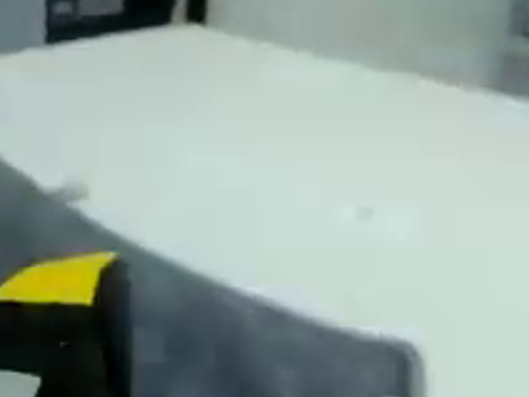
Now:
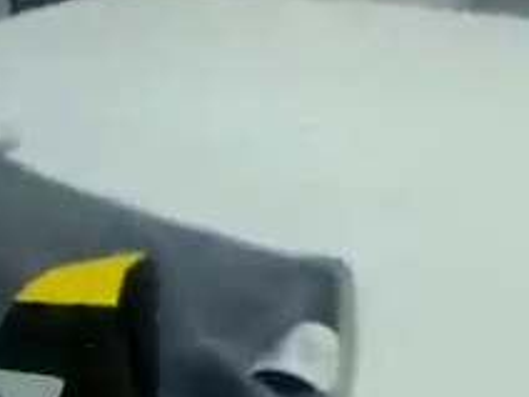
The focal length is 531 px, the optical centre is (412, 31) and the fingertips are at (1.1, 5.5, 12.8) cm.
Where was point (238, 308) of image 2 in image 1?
[319, 378]
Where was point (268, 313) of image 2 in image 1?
[349, 385]
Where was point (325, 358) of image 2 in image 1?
out of view
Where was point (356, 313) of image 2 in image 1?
[427, 393]
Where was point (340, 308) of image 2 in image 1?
[413, 387]
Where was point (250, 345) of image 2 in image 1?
out of view
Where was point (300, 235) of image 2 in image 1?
[369, 316]
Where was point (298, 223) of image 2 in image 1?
[365, 304]
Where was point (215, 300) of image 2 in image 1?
[302, 373]
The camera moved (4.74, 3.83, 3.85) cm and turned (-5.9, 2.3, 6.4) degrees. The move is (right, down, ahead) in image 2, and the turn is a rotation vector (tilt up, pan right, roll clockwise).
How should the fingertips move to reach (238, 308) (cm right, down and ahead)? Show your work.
In image 1: (319, 378)
Lens distortion: too large to triangulate
Depth by eye ≈ 22.7 cm
Right of the camera ≈ -8.7 cm
Down from the camera ≈ 13.7 cm
Offset = (right, down, depth) - fingertips = (-8.7, 13.7, 22.7) - (1.1, 5.5, 12.8) = (-9.8, 8.2, 9.9) cm
Is that point where the fingertips would close? no
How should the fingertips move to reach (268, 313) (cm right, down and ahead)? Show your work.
In image 1: (349, 385)
Lens distortion: too large to triangulate
Depth by eye ≈ 22.7 cm
Right of the camera ≈ -7.1 cm
Down from the camera ≈ 13.8 cm
Offset = (right, down, depth) - fingertips = (-7.1, 13.8, 22.7) - (1.1, 5.5, 12.8) = (-8.2, 8.3, 9.9) cm
Is that point where the fingertips would close? no
